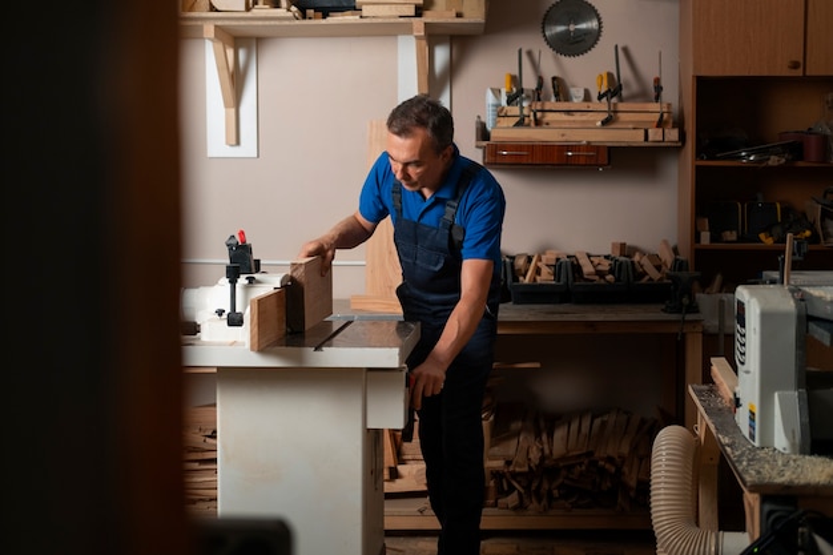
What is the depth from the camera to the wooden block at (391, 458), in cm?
423.4
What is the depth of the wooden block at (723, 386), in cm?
264.4
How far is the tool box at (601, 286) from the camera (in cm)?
434.0
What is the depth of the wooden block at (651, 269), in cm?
439.8
